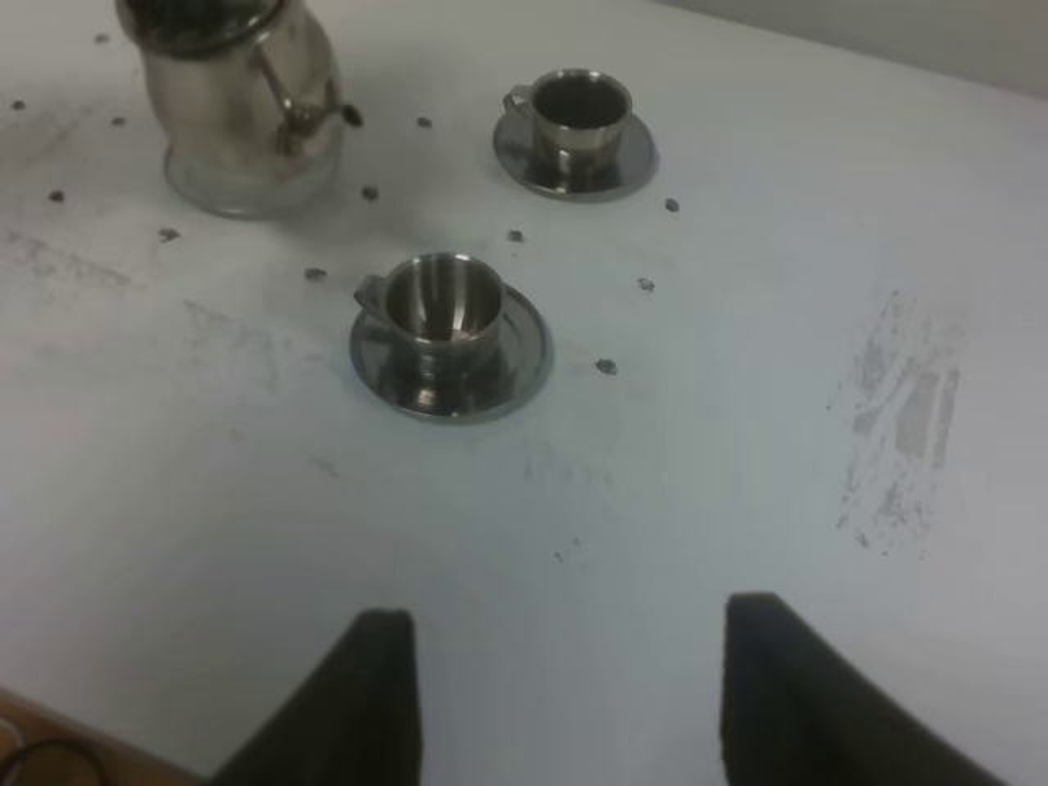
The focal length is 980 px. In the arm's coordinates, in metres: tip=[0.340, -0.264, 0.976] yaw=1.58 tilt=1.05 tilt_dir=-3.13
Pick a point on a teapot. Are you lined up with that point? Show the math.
Teapot: at (248, 97)
Spot straight below the gripper: below the image
Gap right in the image ≈ -0.131 m
Gap up in the image ≈ 0.344 m
Image right, in the arm's axes = (cos(yaw), sin(yaw)) = (cos(1.58), sin(1.58)) = (-0.009, 1.000)
Image up, in the arm's axes = (-sin(yaw), cos(yaw)) = (-1.000, -0.009)
Move = gap right × image right + gap up × image up = -0.131 × (-0.009, 1.000) + 0.344 × (-1.000, -0.009) = (-0.343, -0.134) m
Goal = tip + move = (0.340, -0.264) + (-0.343, -0.134) = (-0.003, -0.398) m
Distance to move = √((-0.343)² + (-0.134)²) = 0.368 m
Lined up (within 0.02 m)? 0.368 ≥ 0.02, so no
